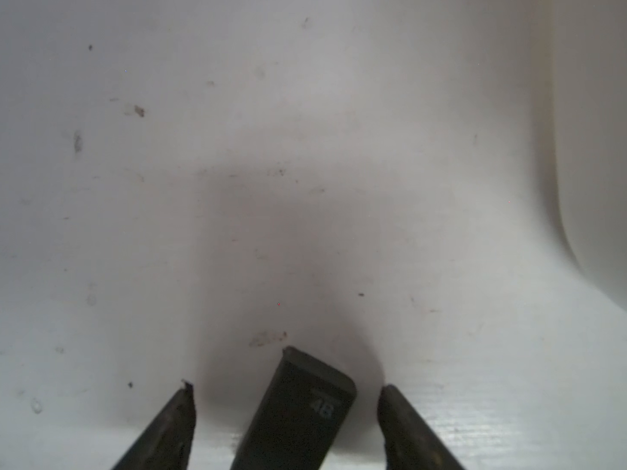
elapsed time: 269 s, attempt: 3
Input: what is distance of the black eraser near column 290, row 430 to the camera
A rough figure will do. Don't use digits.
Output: Four inches
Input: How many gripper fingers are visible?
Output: Two gripper fingers are visible.
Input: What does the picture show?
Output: A dark block marked 4B sits between two dark gripper fingers over a scuffed white surface, with part of a white object at the right.
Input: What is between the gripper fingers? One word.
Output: Block
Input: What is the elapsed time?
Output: The elapsed time is 269 s.
